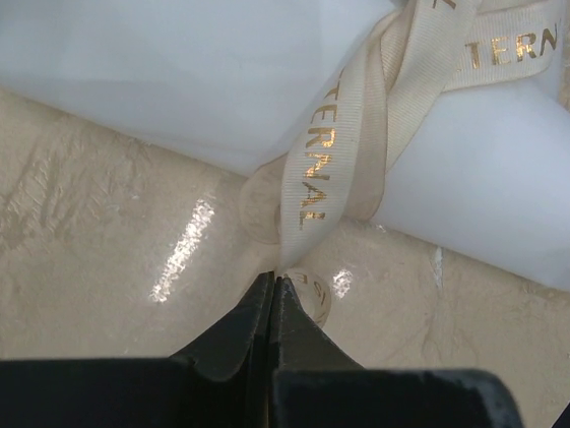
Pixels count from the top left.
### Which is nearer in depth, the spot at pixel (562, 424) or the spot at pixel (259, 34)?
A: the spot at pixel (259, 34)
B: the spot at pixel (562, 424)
A

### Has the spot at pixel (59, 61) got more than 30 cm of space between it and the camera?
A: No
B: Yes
A

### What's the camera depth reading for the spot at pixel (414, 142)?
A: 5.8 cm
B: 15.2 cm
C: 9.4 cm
B

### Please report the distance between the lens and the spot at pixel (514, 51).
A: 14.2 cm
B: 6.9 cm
A

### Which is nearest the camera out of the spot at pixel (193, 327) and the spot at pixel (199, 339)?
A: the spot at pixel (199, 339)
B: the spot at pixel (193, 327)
A

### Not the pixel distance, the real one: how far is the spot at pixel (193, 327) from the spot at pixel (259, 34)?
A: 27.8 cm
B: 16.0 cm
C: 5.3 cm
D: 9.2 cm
B

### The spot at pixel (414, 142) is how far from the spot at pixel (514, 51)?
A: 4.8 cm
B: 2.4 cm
A

